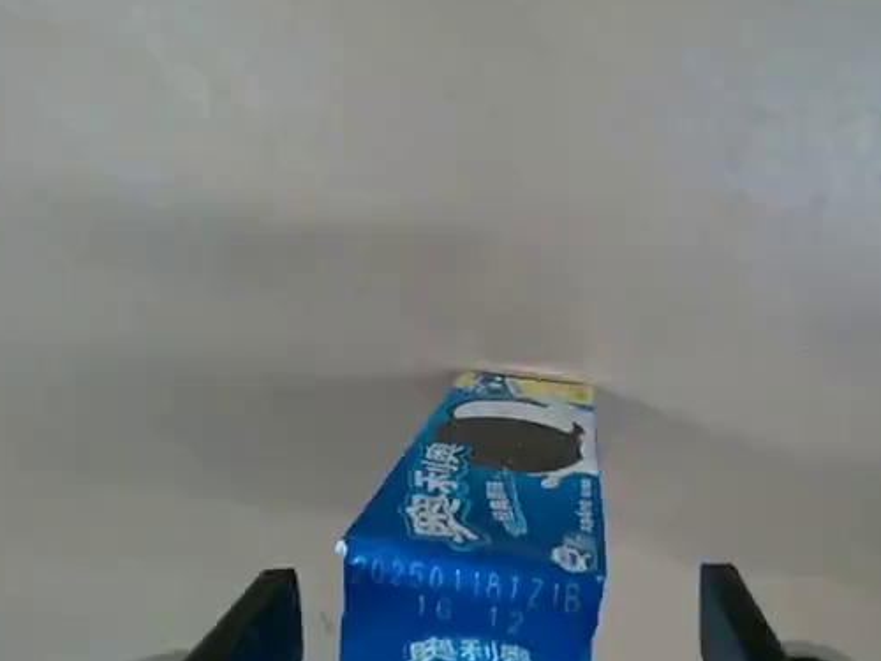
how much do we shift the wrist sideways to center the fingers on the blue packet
0.6 cm to the left.
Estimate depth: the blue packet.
15.3 cm.
